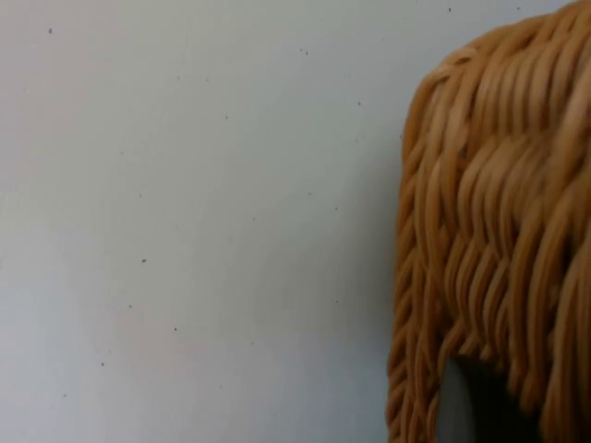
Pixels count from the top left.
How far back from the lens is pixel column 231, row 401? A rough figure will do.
207 mm
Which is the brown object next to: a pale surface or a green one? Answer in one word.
Pale
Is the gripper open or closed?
It can't be told from this photo, because too little of the gripper is visible.
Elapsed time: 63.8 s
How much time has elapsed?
The elapsed time is 63.8 s.
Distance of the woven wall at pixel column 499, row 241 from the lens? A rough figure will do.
115 mm
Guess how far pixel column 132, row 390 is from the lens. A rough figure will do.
183 mm
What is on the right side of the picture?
It is a woven wicker object that looks like a basket.
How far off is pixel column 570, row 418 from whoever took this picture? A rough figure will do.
92 mm
